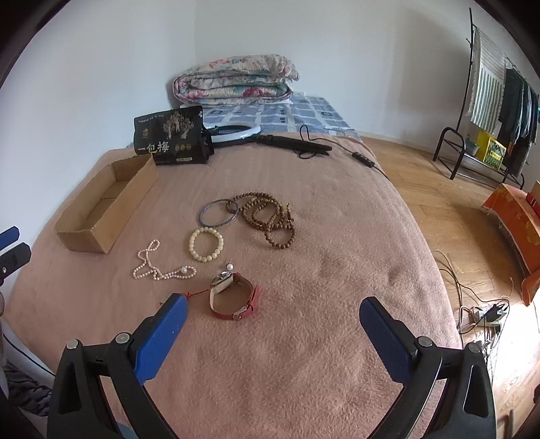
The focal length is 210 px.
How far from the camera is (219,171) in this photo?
18.00 inches

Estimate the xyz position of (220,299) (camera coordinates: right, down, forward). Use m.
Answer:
(-0.062, 0.081, 0.243)

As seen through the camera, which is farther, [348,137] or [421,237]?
[348,137]

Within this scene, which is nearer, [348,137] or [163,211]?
[163,211]

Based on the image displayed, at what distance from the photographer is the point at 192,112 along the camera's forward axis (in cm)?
41.7

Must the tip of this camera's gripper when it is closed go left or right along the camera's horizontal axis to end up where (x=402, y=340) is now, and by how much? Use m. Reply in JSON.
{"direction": "right", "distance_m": 0.051}

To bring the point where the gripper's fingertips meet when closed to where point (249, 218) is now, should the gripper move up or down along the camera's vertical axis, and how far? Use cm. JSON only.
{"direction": "up", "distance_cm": 6.2}

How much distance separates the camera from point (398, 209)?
371 millimetres

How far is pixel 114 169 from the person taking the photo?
430 mm

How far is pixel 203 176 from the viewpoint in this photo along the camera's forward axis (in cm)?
44.1

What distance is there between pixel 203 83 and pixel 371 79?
128.3cm

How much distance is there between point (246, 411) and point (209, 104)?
4.427ft

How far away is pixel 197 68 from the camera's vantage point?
2.816 feet

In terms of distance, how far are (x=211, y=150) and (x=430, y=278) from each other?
1.864 feet

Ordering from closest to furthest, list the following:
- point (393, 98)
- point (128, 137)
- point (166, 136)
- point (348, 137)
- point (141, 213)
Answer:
1. point (141, 213)
2. point (166, 136)
3. point (348, 137)
4. point (128, 137)
5. point (393, 98)

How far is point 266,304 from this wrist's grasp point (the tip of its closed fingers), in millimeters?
121

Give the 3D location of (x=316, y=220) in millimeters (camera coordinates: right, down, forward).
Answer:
(74, -23, 336)

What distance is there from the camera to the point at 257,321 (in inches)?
8.84

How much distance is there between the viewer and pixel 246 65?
858mm

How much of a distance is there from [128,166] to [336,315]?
22.26 inches

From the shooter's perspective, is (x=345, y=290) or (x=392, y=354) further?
(x=345, y=290)

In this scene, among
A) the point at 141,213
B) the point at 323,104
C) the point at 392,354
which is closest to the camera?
the point at 392,354

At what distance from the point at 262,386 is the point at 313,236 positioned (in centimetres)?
22.0

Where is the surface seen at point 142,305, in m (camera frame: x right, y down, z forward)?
(-0.174, 0.096, 0.229)

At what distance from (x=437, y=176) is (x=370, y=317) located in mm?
1710

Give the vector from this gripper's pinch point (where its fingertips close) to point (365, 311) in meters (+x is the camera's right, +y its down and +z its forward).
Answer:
(0.049, 0.004, -0.032)

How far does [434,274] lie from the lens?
260 millimetres
